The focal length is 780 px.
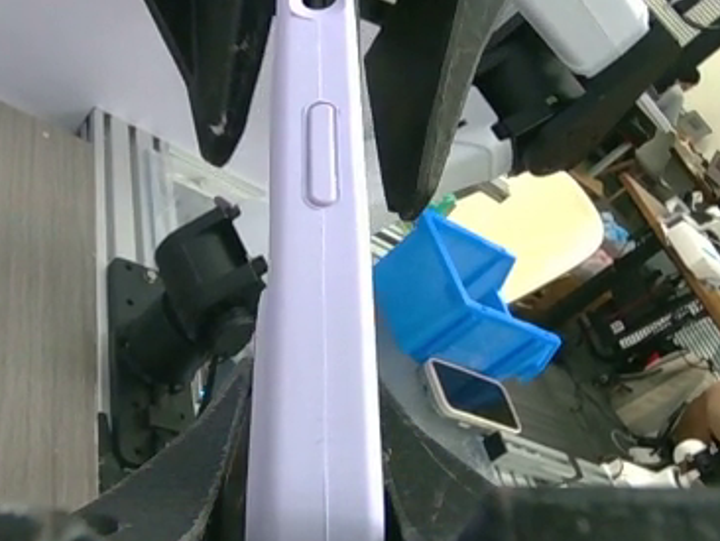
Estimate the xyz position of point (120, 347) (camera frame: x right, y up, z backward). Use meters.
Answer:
(-0.186, -0.060, -0.593)

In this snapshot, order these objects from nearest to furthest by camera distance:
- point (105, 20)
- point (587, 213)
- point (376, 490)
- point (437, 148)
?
point (376, 490) < point (437, 148) < point (105, 20) < point (587, 213)

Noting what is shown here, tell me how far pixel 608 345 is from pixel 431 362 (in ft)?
11.191

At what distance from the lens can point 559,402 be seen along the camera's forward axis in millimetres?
3386

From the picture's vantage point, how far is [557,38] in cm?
44.7

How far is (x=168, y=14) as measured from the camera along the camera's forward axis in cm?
19.7

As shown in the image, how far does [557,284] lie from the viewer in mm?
3540

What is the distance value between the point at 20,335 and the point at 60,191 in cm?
17.3

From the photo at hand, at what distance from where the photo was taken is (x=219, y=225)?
536 millimetres

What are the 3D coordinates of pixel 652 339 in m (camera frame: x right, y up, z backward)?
(1.475, -0.349, -3.959)

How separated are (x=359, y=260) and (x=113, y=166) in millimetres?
715

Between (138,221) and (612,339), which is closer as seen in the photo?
(138,221)

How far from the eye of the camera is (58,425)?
0.518 metres

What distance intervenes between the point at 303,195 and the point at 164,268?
0.471 m

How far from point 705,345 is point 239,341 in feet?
12.156

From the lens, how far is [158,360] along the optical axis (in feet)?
1.878

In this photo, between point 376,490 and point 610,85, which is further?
point 610,85

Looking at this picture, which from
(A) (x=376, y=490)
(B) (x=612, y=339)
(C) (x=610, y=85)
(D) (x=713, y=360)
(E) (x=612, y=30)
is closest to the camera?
(A) (x=376, y=490)

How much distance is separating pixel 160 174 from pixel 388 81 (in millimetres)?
629

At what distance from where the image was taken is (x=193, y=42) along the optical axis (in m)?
0.193

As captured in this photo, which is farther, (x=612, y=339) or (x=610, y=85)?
(x=612, y=339)

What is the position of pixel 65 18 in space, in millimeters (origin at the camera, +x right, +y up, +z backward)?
(-272, 233, -703)

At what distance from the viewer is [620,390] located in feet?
12.755
